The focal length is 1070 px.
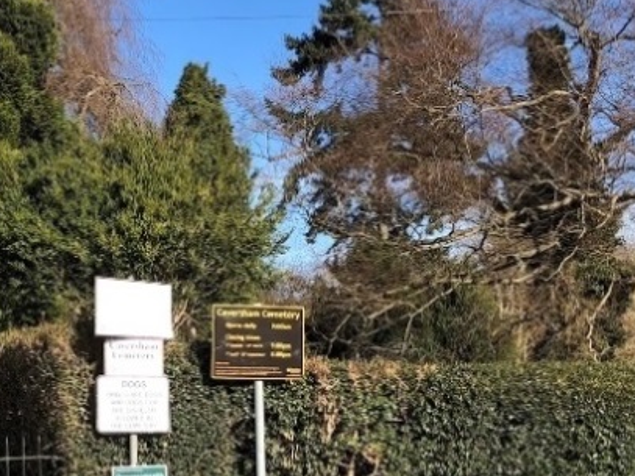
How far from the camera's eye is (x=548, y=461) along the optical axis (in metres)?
8.77

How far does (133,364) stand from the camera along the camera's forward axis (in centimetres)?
786

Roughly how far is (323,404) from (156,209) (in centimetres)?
737

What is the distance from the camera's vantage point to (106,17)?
33025 millimetres

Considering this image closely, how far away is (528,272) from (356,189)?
5928mm

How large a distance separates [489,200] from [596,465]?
1125 cm

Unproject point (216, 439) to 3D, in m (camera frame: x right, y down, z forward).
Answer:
(-0.78, 1.56, 8.23)

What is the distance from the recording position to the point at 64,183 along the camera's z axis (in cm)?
1573

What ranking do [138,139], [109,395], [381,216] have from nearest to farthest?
[109,395]
[138,139]
[381,216]

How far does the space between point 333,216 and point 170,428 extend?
16076 millimetres

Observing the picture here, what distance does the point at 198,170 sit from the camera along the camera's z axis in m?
16.2

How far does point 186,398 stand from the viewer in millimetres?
8181

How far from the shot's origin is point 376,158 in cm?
2274

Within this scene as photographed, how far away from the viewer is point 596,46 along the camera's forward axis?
1847cm

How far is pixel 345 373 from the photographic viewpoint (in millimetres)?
8529

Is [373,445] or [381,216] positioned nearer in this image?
[373,445]

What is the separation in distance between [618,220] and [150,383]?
41.6ft

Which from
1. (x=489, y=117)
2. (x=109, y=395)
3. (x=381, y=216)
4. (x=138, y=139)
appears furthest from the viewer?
(x=381, y=216)

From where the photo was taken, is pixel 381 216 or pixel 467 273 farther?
pixel 381 216

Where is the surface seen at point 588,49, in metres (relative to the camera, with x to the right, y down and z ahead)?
(4.31, -3.02, 18.57)

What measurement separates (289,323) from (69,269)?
27.1 ft

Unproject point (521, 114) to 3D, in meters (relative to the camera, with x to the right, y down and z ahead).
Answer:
(3.41, -2.07, 19.25)
